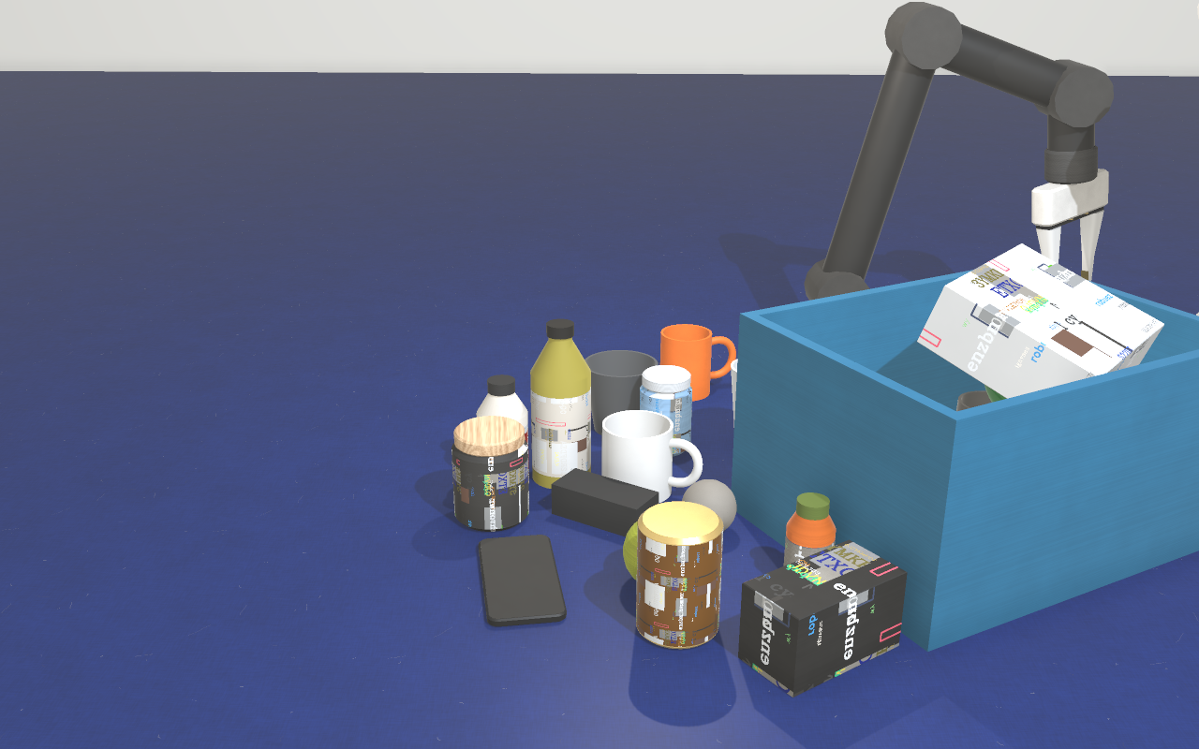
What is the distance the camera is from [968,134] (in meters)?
3.303

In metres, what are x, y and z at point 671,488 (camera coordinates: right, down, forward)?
(0.078, 0.125, 1.309)

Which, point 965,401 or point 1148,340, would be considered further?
point 965,401

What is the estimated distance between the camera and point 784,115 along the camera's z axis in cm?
357.6

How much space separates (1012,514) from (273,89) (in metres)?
3.502

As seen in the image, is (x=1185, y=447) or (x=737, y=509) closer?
(x=1185, y=447)

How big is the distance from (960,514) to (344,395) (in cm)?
85.7

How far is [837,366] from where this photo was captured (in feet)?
3.533

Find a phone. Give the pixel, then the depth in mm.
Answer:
(521, 580), 1128 mm

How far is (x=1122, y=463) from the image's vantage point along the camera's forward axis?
1.087 m

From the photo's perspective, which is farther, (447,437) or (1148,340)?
(447,437)

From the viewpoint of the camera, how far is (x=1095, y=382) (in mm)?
1032

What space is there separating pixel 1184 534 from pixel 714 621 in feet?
1.632

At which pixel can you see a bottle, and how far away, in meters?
(560, 406), 1.282 meters

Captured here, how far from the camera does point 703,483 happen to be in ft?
3.973

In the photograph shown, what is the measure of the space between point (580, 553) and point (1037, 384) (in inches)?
18.24

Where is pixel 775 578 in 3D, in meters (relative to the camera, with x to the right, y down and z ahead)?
(0.148, 0.172, 1.006)

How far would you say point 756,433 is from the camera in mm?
1212

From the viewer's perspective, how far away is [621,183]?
2.720 metres
